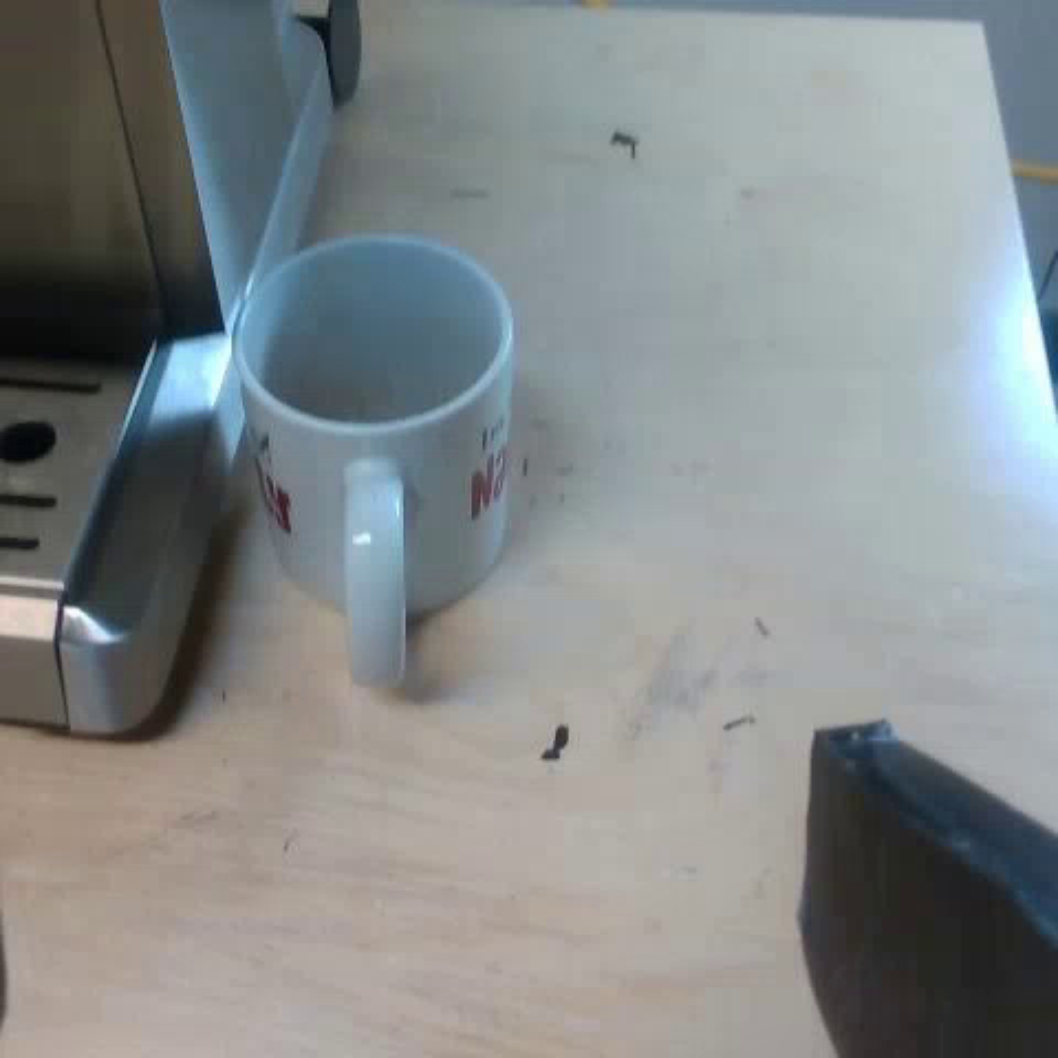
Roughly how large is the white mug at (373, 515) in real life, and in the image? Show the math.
Physical size ~ 13.7 cm
Endpoints: (373, 236), (373, 684)
Apparent size = 684 - 236 = 448 px
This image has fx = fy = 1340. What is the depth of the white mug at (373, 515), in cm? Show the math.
Distance from the camera = focal length * physical size / apparent size = 1340 * 13.7 / 448 = 41.0 cm
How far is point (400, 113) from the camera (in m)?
0.60
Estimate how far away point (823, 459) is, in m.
0.47
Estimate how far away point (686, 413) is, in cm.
48.8
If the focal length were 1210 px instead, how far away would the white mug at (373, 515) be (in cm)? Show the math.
Distance from the camera = focal length * physical size / apparent size = 1210 * 13.7 / 448 = 37.0 cm
